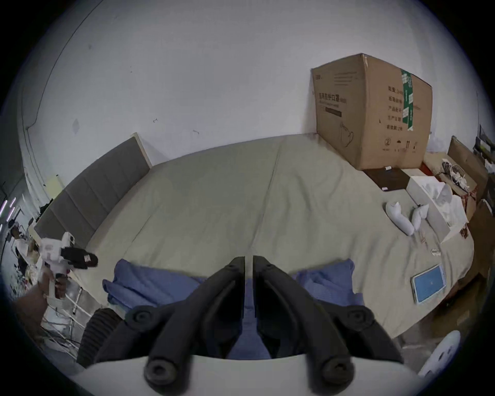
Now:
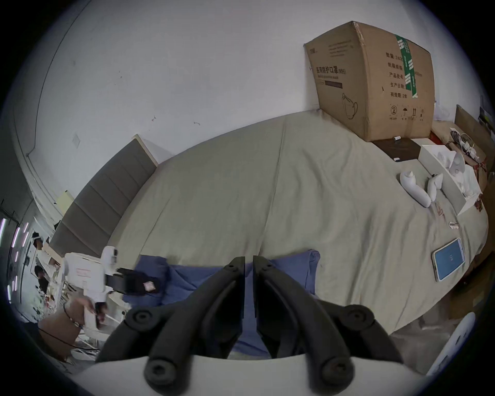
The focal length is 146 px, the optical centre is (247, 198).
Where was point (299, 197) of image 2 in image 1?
[287, 218]
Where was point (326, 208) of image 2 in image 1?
[311, 231]
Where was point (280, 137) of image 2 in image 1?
[275, 157]
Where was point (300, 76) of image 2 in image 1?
[302, 99]
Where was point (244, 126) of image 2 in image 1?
[242, 141]
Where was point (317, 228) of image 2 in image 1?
[302, 249]
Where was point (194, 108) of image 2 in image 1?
[196, 117]
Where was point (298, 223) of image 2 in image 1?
[284, 243]
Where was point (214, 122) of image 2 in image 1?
[213, 134]
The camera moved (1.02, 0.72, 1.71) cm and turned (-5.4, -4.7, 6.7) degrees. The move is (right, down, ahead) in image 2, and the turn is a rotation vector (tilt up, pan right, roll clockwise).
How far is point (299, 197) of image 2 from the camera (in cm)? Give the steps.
Match in image 1: (287, 218)
Lens distortion: small
With the camera's turn undone = (287, 218) rotated by (5.4, 4.7, -6.7) degrees = (301, 199)
Parallax in x = 301 - 299 = 2 px, too small to triangulate
Depth by eye ≈ 38.1 cm
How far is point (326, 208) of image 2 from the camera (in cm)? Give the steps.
Match in image 1: (311, 231)
Lens distortion: too large to triangulate
Depth by eye ≈ 32.7 cm
